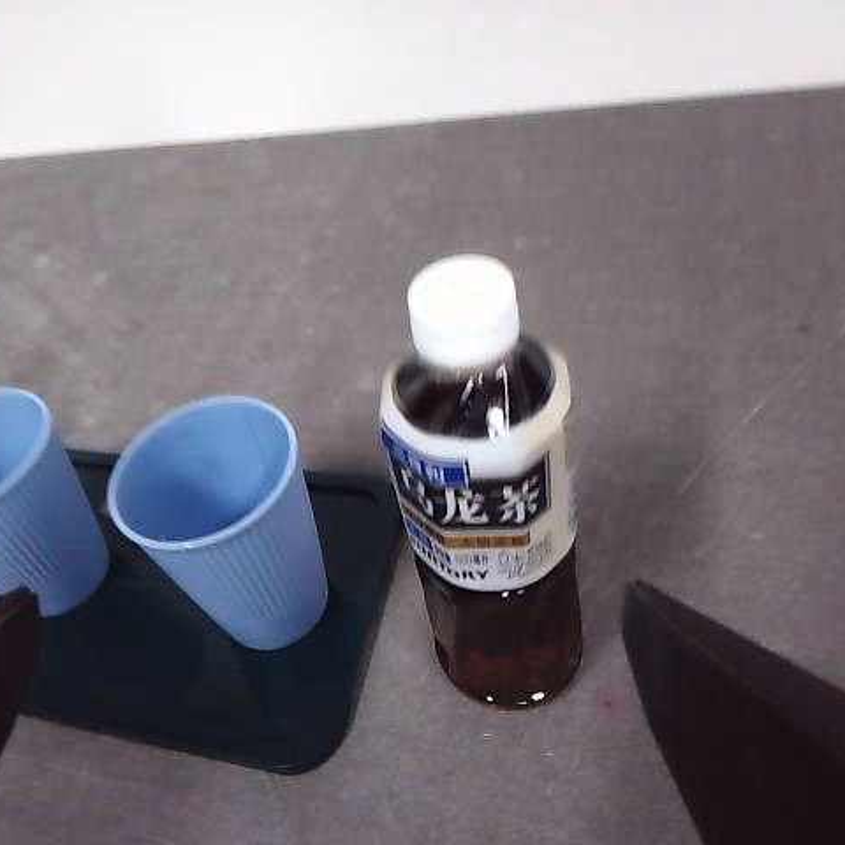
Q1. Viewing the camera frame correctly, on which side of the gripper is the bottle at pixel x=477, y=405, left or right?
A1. right

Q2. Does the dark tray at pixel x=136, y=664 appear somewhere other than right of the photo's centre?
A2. yes

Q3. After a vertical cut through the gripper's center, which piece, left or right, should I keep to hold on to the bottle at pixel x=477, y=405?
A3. right

